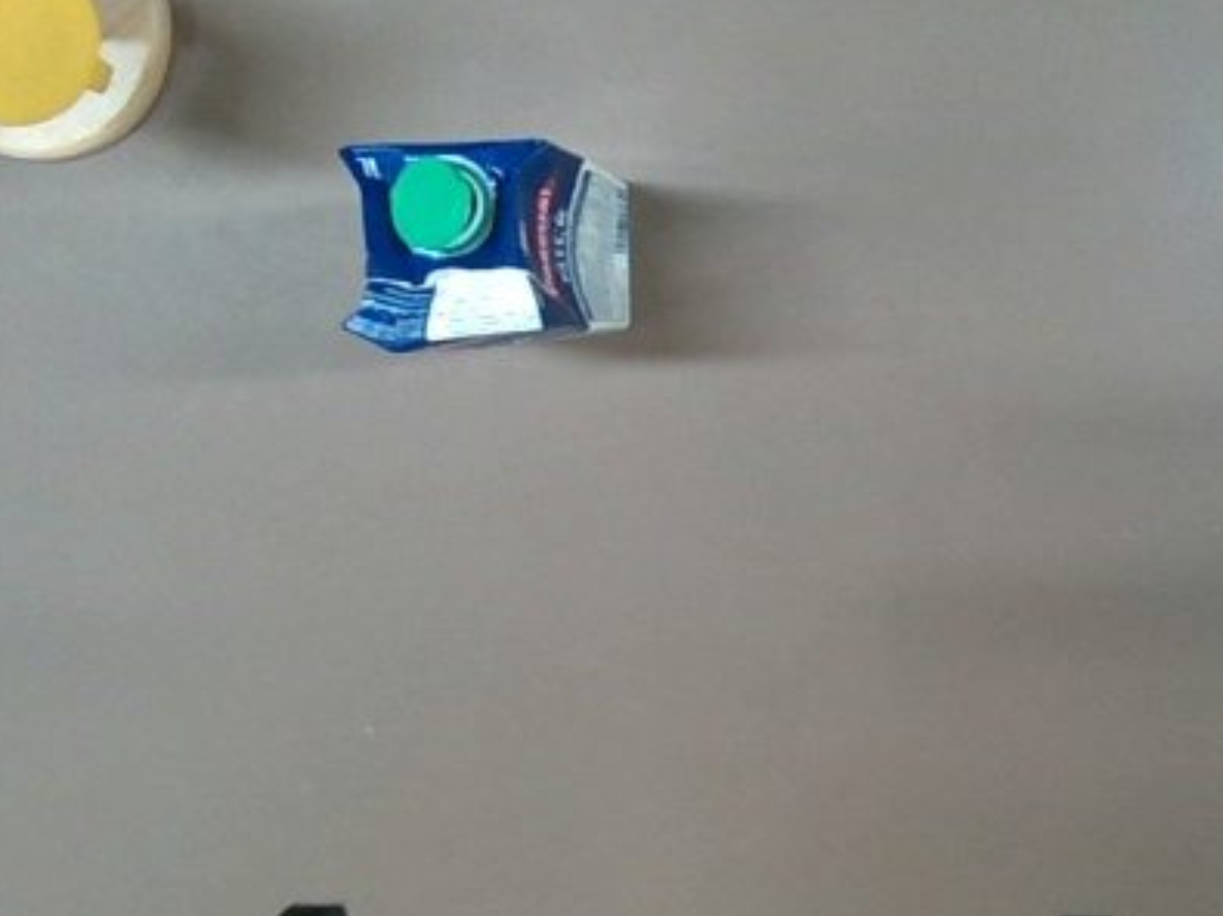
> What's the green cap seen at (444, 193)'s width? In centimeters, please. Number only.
3.3
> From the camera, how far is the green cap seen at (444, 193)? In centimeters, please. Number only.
39.3
